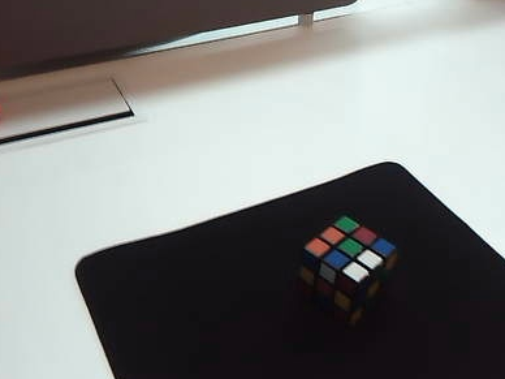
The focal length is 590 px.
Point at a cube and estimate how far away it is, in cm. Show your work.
Location: (346, 262)
Endpoints: (319, 306), (368, 227)
Apparent size = √((368 - 319)² + (306 - 227)²) = 93 px
Real size ≈ 7.8 cm
Distance = focal length · real size / apparent size = 590 · 7.8 / 93 = 49.5 cm
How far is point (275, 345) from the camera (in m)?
0.48
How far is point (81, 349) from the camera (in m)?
0.47
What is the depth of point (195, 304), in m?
0.51
